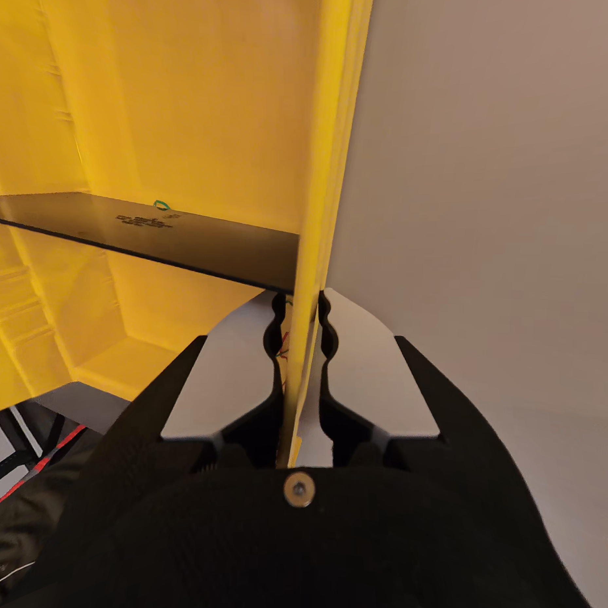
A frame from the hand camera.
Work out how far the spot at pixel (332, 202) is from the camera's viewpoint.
11.2 cm
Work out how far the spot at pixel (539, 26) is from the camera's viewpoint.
9.8 cm
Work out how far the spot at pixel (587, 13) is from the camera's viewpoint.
9.3 cm
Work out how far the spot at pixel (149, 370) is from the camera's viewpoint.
22.0 cm
